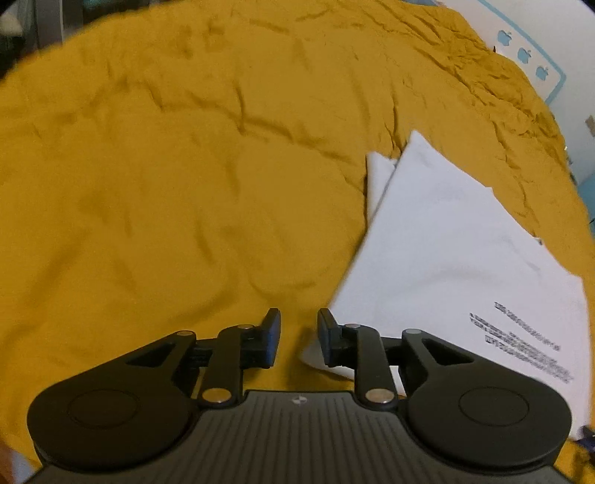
Input: Determine whether point x=93, y=377 is located at a distance greater than 30 millimetres from the camera. Return JSON.
Output: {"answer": true}
Input: For the log: distance between the yellow bedspread at x=149, y=186 and point x=134, y=63 (millimetres)? Return JSON.
Output: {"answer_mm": 230}
Input: If I'm looking through this camera, how far away is the yellow bedspread at x=149, y=186 (millimetres)? Return JSON.
Output: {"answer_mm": 182}
Input: What depth does the camera see point x=134, y=63 at (millimetres)? Return JSON.
Output: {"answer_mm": 252}
